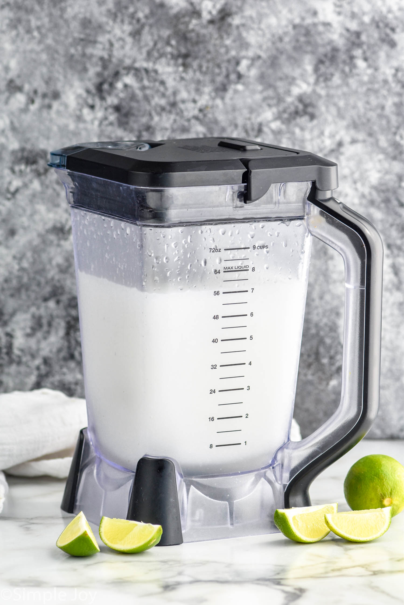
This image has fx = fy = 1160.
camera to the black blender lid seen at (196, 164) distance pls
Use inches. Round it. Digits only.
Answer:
30
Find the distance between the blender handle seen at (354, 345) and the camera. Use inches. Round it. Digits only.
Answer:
32
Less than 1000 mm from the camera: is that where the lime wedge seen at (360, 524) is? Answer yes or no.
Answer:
yes
